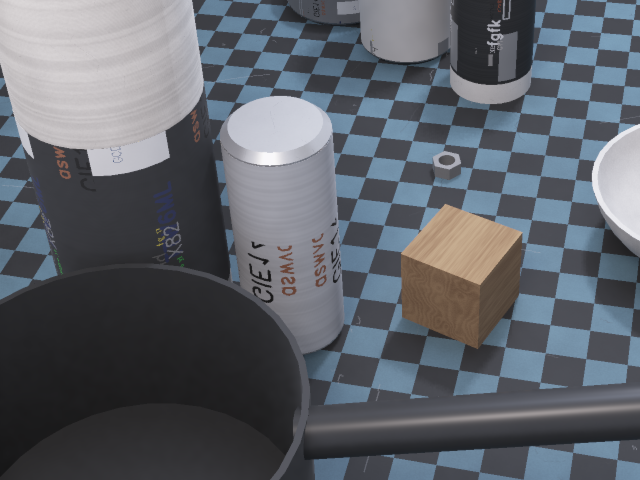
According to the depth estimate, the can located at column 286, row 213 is 0.587 m from the camera.
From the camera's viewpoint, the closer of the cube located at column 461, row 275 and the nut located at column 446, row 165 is the cube.
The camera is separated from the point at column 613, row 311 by 0.667 m.
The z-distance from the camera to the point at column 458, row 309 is 0.643 m.
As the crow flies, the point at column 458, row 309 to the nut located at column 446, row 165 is 0.139 m.
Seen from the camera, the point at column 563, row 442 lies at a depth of 0.478 m.
